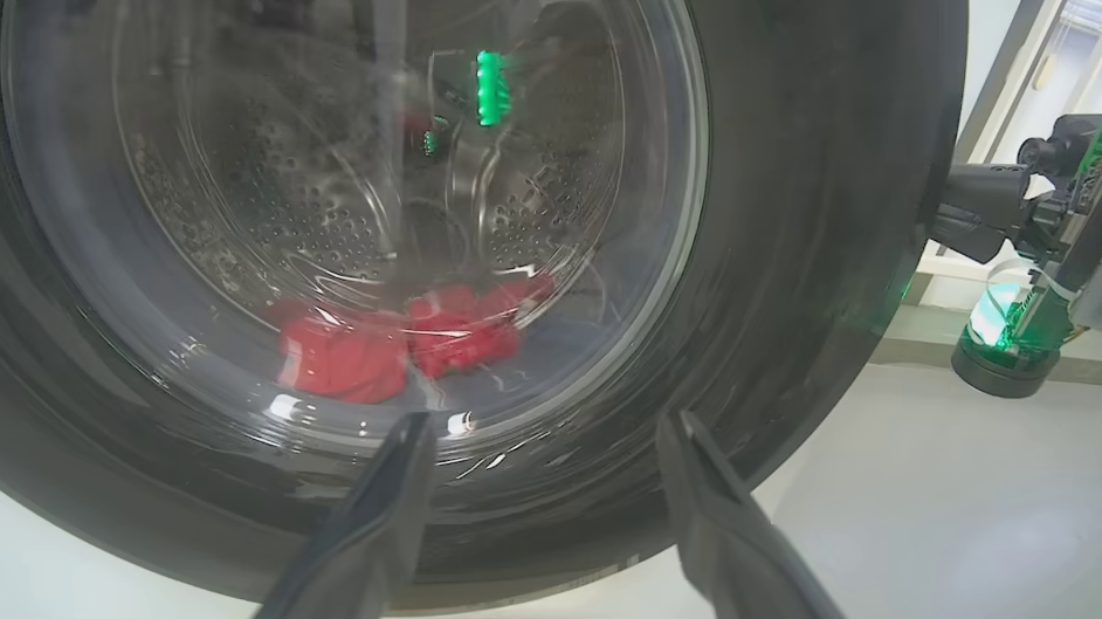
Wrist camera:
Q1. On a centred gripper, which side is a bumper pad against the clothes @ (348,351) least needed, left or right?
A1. right

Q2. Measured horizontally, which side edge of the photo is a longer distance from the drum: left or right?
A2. right

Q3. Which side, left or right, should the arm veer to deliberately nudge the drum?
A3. left

